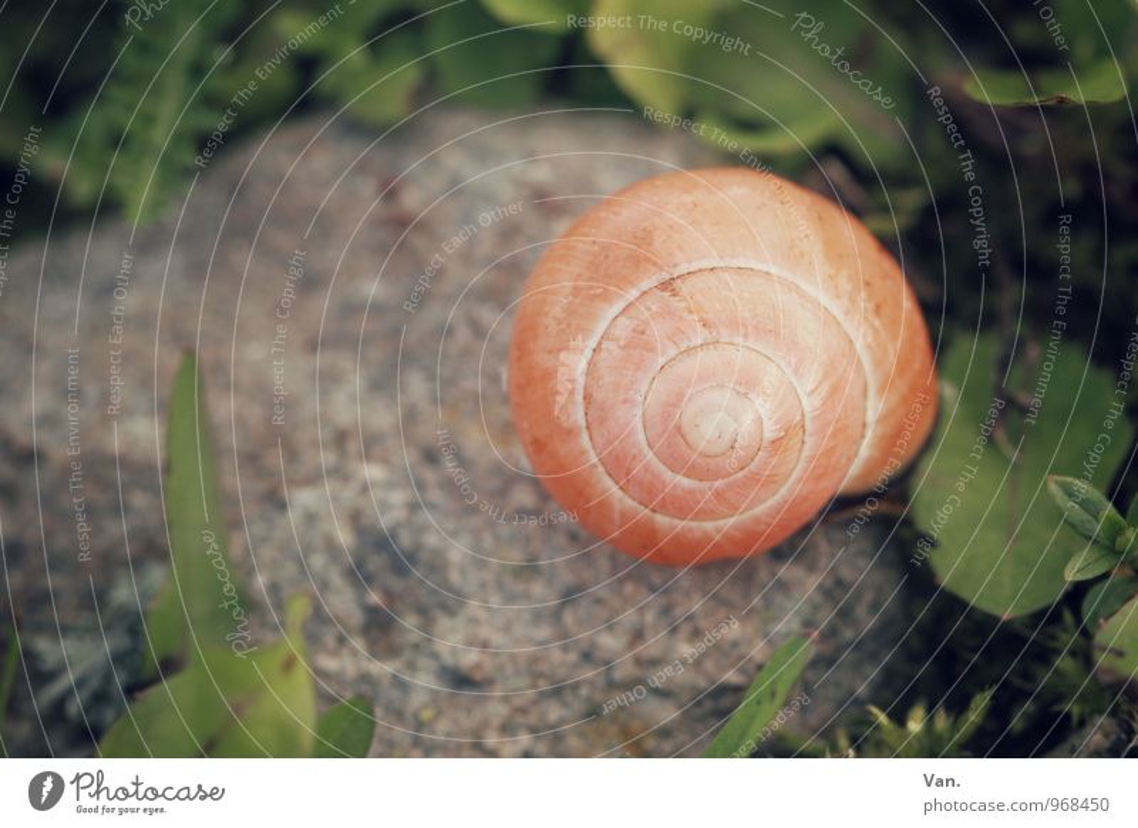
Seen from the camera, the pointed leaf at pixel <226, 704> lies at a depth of 3 in.
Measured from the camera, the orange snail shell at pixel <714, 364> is 3 in away.
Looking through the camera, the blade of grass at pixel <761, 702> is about 3 in away.
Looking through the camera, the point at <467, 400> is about 3 in away.
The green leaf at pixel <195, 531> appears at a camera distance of 3 in.
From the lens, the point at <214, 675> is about 3 in away.
